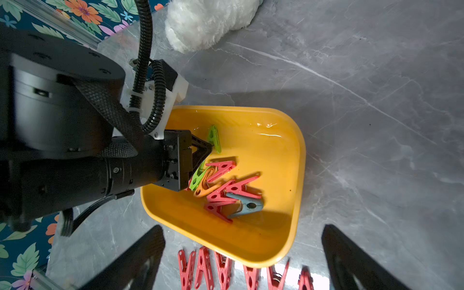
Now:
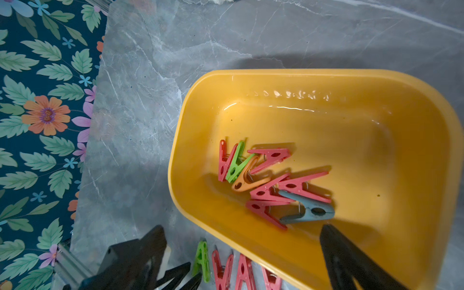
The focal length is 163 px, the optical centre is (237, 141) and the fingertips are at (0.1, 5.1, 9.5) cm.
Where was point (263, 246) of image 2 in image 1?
[216, 237]
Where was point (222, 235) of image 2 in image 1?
[187, 233]
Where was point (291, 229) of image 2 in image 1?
[235, 222]
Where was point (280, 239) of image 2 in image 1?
[228, 230]
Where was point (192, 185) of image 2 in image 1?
[163, 197]
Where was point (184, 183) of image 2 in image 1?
[156, 196]
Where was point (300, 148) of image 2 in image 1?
[242, 160]
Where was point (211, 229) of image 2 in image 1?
[179, 229]
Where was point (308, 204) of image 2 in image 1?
[245, 201]
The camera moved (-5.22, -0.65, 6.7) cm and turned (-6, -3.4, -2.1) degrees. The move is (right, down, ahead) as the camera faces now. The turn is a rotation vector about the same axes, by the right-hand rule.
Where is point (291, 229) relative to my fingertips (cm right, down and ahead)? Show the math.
Same point in image 1: (235, 222)
Lens distortion: small
Without the rotation = (235, 222) rotated by (6, 3.4, 2.1) degrees = (242, 202)
Shift in x = 242 - 291 = -49 px
Pixels from centre = 242 - 237 = 5 px
Depth = (focal length * move right - pixels from centre * move ahead) / shift = (163 * (-5.22) - 5 * 6.7) / (-49) = (-850.86 - 33.5) / (-49) = -884.36 / (-49) = 18.0 cm
Right of the camera: about 6.0 cm
Down from the camera: about 9.1 cm
Offset = (right, down, depth) - fingertips = (6.0, 9.1, 18.0) - (0.1, 5.1, 9.5) = (5.9, 4.0, 8.5) cm
Between the fingers? no
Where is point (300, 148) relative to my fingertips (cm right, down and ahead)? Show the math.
Same point in image 1: (242, 160)
Lens distortion: small
Without the rotation = (242, 160) rotated by (6, 3.4, 2.1) degrees = (251, 143)
Shift in x = 251 - 300 = -49 px
Pixels from centre = 251 - 237 = 14 px
Depth = (focal length * move right - pixels from centre * move ahead) / shift = (163 * (-5.22) - 14 * 6.7) / (-49) = (-850.86 - 93.8) / (-49) = -944.66 / (-49) = 19.3 cm
Right of the camera = (x - centre x) * depth / focal length = (300 - 237) * 19.3 / 163 = 7.5 cm
Down from the camera = (y - centre y) * depth / focal length = (148 - 141) * 19.3 / 163 = 0.8 cm
Offset = (right, down, depth) - fingertips = (7.5, 0.8, 19.3) - (0.1, 5.1, 9.5) = (7.4, -4.3, 9.8) cm
Between the fingers? no
